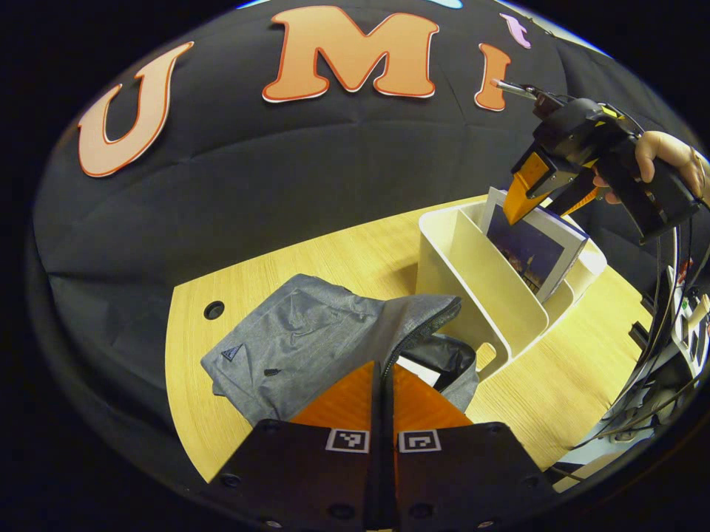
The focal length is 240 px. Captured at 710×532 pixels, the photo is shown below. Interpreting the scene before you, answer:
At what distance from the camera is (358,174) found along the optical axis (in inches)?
20.44

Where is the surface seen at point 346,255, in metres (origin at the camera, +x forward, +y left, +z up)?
(0.579, 0.021, 0.030)

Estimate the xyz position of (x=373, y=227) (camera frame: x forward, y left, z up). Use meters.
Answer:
(0.653, -0.050, 0.121)

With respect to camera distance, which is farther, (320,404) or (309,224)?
(309,224)

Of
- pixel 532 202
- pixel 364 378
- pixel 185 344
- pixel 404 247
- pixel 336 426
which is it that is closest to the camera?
pixel 336 426

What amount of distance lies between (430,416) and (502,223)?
32.4 centimetres

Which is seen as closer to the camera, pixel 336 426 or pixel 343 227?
pixel 336 426

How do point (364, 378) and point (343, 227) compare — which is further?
point (343, 227)

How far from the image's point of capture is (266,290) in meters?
0.51

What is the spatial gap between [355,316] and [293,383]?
0.17m

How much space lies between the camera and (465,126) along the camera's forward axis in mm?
491

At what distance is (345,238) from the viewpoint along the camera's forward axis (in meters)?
0.63

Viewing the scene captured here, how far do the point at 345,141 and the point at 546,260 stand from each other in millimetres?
446

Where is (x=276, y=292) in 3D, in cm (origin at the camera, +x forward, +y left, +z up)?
(46.3, 16.2, -6.2)

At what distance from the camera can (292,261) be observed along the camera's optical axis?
0.58 metres

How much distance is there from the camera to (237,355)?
352mm

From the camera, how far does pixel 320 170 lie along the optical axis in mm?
472

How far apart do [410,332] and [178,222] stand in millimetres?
524

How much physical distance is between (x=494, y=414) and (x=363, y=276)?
1.339ft

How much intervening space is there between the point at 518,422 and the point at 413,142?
69.6cm

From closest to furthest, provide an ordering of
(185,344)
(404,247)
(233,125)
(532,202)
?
(532,202)
(233,125)
(185,344)
(404,247)

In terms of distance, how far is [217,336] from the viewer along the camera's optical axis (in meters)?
0.43

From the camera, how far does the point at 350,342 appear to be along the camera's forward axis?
14.39 inches
